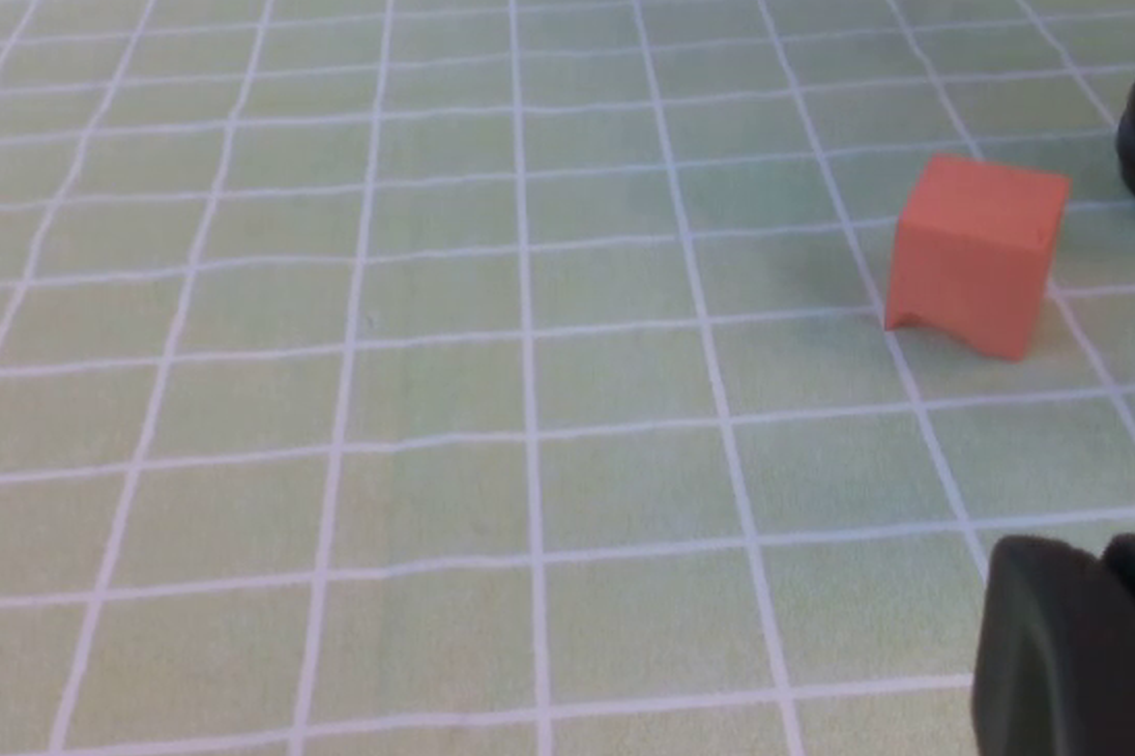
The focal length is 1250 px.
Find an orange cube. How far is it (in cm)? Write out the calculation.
Location: (976, 253)
Endpoints: (952, 337), (992, 165)
Size in the image = √((992 − 952)² + (337 − 165)²) = 177 px
True size ≈ 4.5 cm
Distance from the camera = focal length × true size ÷ size in the image = 1250 × 4.5 ÷ 177 = 31.8 cm
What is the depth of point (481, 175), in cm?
39.7
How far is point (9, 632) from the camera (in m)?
0.27
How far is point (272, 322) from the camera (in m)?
0.35
